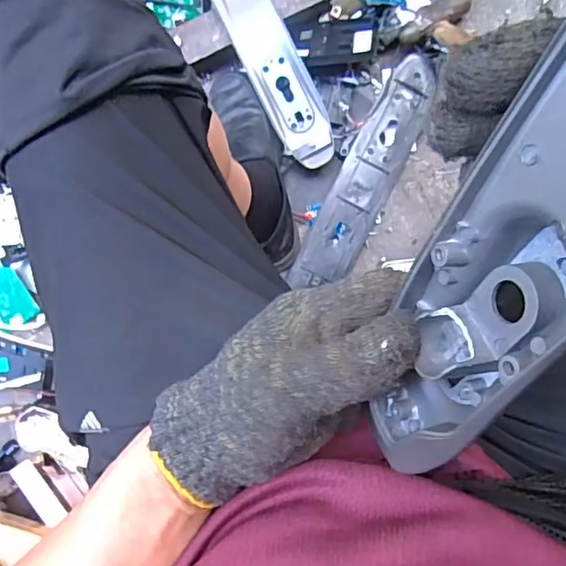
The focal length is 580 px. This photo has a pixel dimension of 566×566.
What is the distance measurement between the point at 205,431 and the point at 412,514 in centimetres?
11.5

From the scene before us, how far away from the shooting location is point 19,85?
0.318m

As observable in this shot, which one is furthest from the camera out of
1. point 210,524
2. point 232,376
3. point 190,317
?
point 190,317

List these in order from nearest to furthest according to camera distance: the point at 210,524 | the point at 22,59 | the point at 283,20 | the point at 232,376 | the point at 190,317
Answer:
1. the point at 232,376
2. the point at 210,524
3. the point at 22,59
4. the point at 190,317
5. the point at 283,20

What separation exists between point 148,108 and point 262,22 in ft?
1.579

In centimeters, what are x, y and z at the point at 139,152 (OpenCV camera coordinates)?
(-8.3, -7.4, 33.8)

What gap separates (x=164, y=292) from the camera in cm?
35.4

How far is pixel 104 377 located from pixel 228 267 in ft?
0.343

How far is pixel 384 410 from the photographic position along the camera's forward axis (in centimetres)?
27.2

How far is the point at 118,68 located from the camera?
0.328 meters

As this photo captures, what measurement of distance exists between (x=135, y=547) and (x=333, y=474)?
0.103m

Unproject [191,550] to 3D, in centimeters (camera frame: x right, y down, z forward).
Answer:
(-4.6, 13.4, 28.0)

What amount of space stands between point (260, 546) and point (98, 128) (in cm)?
23.7

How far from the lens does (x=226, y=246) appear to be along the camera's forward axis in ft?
1.206

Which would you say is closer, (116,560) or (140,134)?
(116,560)

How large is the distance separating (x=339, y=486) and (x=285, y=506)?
3.0 centimetres

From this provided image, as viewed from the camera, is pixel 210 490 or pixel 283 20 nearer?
pixel 210 490

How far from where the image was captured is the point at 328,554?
26.5cm

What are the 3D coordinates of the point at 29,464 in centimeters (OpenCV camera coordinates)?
(-32.7, 23.6, 73.5)

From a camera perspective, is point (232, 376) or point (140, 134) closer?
point (232, 376)

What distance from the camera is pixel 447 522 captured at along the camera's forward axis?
0.279 m

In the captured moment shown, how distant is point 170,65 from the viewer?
0.350 m

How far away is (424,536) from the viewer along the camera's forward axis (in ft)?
0.896
